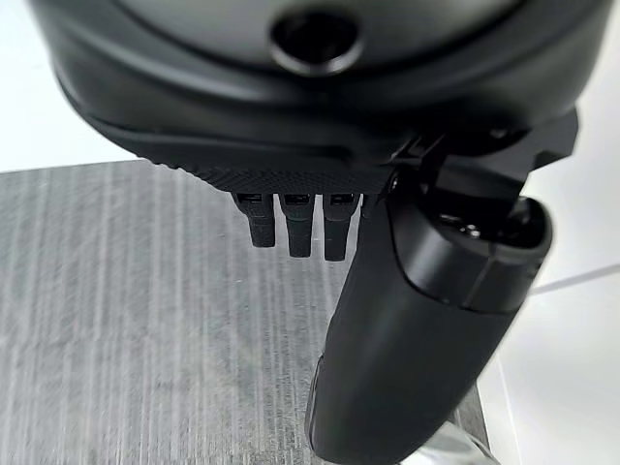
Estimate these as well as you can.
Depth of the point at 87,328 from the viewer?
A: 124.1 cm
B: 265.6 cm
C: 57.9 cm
C
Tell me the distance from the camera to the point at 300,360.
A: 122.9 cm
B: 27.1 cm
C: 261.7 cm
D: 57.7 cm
D
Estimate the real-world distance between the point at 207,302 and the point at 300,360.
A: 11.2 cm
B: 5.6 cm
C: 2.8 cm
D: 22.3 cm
D
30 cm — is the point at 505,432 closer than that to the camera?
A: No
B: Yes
A
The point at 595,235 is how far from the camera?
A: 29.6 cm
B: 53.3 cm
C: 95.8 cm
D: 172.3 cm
A
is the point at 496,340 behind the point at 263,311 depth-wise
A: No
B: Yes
A
